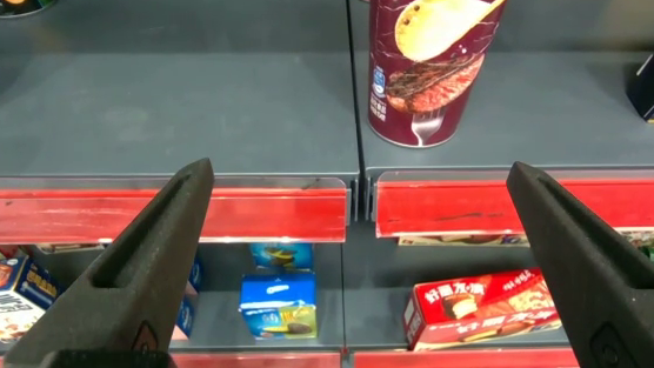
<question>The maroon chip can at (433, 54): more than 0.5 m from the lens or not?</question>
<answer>no</answer>
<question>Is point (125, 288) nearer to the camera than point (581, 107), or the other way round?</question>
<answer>Point (125, 288) is closer.</answer>
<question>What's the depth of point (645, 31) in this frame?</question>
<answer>The depth is 0.326 m.</answer>
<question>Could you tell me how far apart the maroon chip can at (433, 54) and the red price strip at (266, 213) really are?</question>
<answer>Approximately 0.136 m.</answer>
